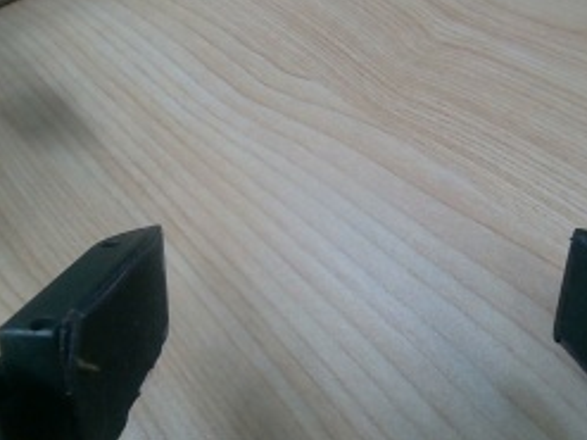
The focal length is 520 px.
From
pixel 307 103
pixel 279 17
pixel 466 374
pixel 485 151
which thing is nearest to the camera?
pixel 466 374

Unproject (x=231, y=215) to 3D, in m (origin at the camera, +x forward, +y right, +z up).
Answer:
(0.152, -0.018, 0.001)

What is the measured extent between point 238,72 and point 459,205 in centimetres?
9.9

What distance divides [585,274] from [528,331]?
0.121 ft

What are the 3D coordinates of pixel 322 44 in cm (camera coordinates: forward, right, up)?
(20.1, 1.1, 6.8)

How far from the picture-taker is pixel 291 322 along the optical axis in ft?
0.42

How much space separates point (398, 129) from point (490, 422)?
94 millimetres

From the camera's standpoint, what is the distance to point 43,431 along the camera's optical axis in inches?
2.28

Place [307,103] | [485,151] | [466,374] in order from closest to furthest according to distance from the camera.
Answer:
[466,374] < [485,151] < [307,103]

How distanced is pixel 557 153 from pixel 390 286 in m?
0.07

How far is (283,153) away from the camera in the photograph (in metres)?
0.17

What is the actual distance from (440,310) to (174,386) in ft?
0.22

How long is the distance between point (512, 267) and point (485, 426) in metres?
0.04

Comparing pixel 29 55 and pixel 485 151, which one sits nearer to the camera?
pixel 485 151

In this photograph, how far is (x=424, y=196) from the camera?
0.15 m

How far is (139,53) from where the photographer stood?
0.698ft

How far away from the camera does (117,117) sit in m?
0.19

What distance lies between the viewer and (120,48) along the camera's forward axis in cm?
21.7

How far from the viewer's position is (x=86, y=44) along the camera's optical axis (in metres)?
0.22

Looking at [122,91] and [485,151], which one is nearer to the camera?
[485,151]

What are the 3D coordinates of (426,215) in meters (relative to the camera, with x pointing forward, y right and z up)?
(0.143, 0.037, 0.001)

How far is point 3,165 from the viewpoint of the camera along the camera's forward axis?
0.18 metres

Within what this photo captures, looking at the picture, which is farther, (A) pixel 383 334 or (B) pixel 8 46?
(B) pixel 8 46
